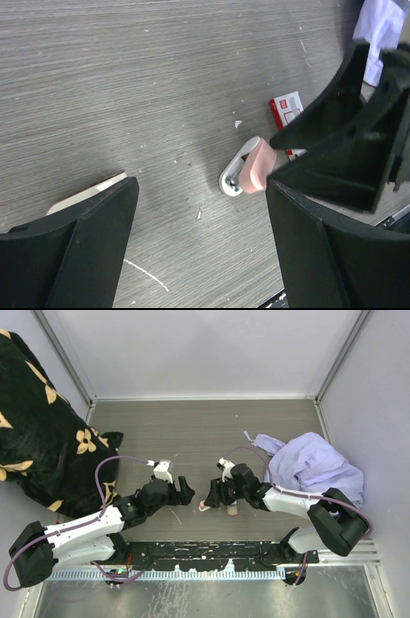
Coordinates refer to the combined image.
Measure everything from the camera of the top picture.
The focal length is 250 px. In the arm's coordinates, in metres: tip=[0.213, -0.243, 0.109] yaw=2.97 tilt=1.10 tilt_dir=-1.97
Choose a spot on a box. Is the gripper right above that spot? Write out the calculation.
Box: pixel (286, 109)
Going straight down, the gripper lands at: (160, 188)
Offset right in the image ≈ 0.140 m
Offset up in the image ≈ 0.093 m
Image right, in the arm's axes = (cos(yaw), sin(yaw)) = (cos(2.97), sin(2.97)) = (-0.985, 0.171)
Image up, in the arm's axes = (-sin(yaw), cos(yaw)) = (-0.171, -0.985)
Move = offset right × image right + offset up × image up = 0.140 × (-0.985, 0.171) + 0.093 × (-0.171, -0.985) = (-0.154, -0.068) m
Goal = tip + move = (0.213, -0.243) + (-0.154, -0.068) = (0.059, -0.311) m
Length of the move = √((-0.154)² + (-0.068)²) = 0.168 m
Lined up (within 0.02 m)? 0.168 ≥ 0.02, so no
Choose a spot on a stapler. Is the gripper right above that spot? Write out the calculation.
Stapler: pixel (250, 173)
Going straight down, the gripper lands at: (160, 188)
Offset right in the image ≈ 0.067 m
Offset up in the image ≈ 0.013 m
Image right, in the arm's axes = (cos(yaw), sin(yaw)) = (cos(2.97), sin(2.97)) = (-0.985, 0.171)
Image up, in the arm's axes = (-sin(yaw), cos(yaw)) = (-0.171, -0.985)
Move = offset right × image right + offset up × image up = 0.067 × (-0.985, 0.171) + 0.013 × (-0.171, -0.985) = (-0.068, -0.001) m
Goal = tip + move = (0.213, -0.243) + (-0.068, -0.001) = (0.145, -0.244) m
Length of the move = √((-0.068)² + (-0.001)²) = 0.068 m
Lined up (within 0.02 m)? 0.068 ≥ 0.02, so no
